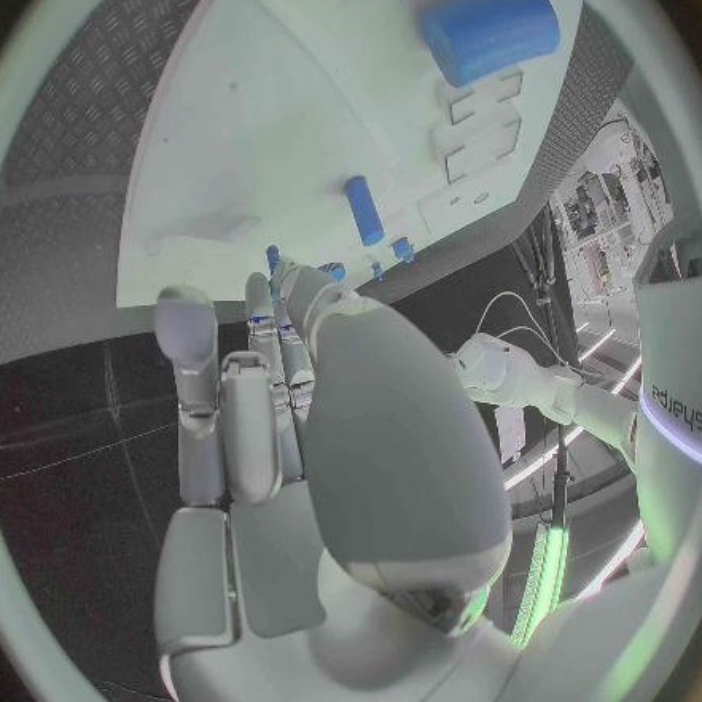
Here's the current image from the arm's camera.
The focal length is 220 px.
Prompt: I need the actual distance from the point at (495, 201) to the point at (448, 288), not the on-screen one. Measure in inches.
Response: 19.5 inches

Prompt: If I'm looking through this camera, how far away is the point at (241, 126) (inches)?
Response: 2.9 inches

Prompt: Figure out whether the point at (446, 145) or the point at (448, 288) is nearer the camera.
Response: the point at (446, 145)

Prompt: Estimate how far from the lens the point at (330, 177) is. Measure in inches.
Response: 5.3 inches

